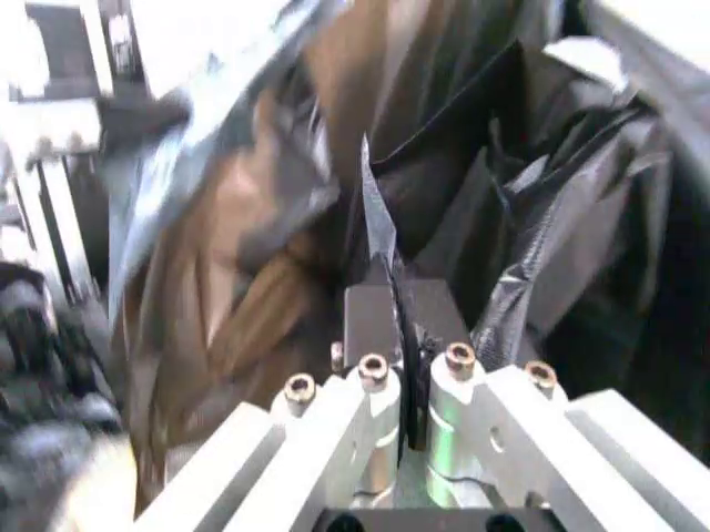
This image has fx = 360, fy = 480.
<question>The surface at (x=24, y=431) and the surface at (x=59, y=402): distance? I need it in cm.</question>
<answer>Straight line: 6.5 cm.</answer>
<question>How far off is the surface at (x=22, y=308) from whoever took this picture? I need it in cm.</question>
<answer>About 82.6 cm from the camera.</answer>
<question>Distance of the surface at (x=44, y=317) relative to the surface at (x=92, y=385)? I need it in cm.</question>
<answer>Straight line: 19.4 cm.</answer>
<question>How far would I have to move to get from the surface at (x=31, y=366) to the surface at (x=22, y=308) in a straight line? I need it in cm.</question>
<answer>It comes to 10.3 cm.</answer>
